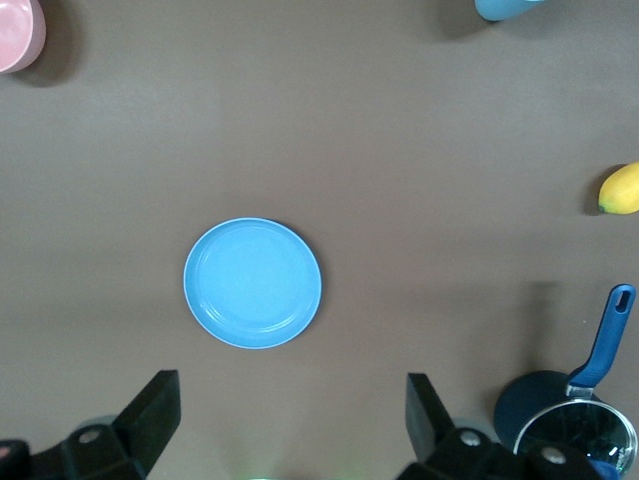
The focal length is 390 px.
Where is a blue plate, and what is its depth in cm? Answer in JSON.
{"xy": [252, 272], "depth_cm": 57.0}
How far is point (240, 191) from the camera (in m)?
0.548
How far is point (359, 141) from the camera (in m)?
0.529
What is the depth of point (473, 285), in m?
0.573
